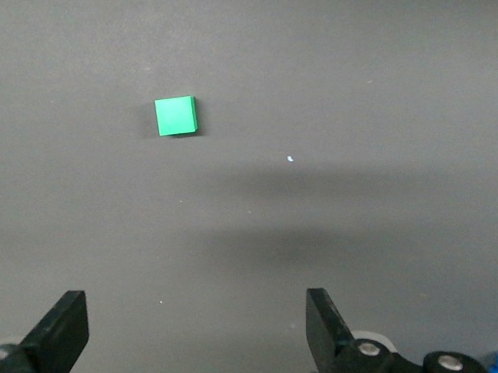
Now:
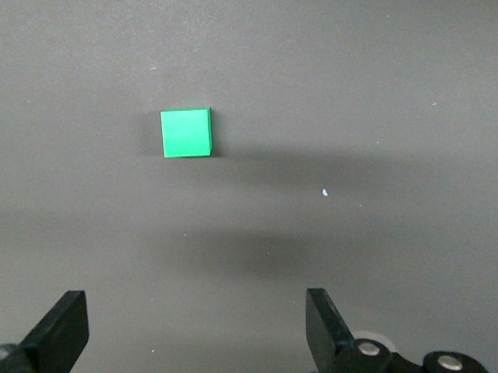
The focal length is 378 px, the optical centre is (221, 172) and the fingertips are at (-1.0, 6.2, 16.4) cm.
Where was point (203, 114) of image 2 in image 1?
[188, 99]
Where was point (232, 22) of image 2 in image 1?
[206, 29]
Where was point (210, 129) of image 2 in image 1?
[194, 111]
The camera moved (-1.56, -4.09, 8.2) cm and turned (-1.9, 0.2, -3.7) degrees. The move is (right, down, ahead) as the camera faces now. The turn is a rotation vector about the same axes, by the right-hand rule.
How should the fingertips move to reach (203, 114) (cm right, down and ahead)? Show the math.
Same point in image 1: (188, 99)
Lens distortion: small
Without the rotation = (188, 99) rotated by (1.9, -0.2, 3.7) degrees = (192, 84)
Shift in y = 84 - 114 = -30 px
Pixels from centre = 84 - 172 = -88 px
Depth = (focal length * move down - pixels from centre * move ahead) / shift = (378 * (-4.09) - (-88) * 8.2) / (-30) = (-1546.02 - (-721.6)) / (-30) = -824.42 / (-30) = 27.5 cm
Right of the camera = (x - centre x) * depth / focal length = (203 - 221) * 27.5 / 378 = -1.3 cm
Down from the camera = (y - centre y) * depth / focal length = (114 - 172) * 27.5 / 378 = -4.2 cm
From the fingertips = (right, down, depth) - fingertips = (-1.3, -4.2, 27.5) - (-1.0, 6.2, 16.4) = (-0.3, -10.4, 11.1) cm
If I closed now, would that point be between the fingertips? no
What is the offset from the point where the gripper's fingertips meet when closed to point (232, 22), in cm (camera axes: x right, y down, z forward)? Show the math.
Same point in image 1: (206, 29)
Lens distortion: small
Without the rotation = (206, 29) rotated by (1.9, -0.2, 3.7) degrees = (214, 14)
Shift in x = 214 - 232 = -18 px
Pixels from centre = 214 - 221 = -7 px
Depth = (focal length * move right - pixels from centre * move ahead) / shift = (378 * (-1.56) - (-7) * 8.2) / (-18) = (-589.68 - (-57.4)) / (-18) = -532.28 / (-18) = 29.6 cm
Right of the camera = (x - centre x) * depth / focal length = (232 - 221) * 29.6 / 378 = 0.9 cm
Down from the camera = (y - centre y) * depth / focal length = (22 - 172) * 29.6 / 378 = -11.7 cm
From the fingertips = (right, down, depth) - fingertips = (0.9, -11.7, 29.6) - (-1.0, 6.2, 16.4) = (1.9, -17.9, 13.2) cm
If I closed now, would that point be between the fingertips? no
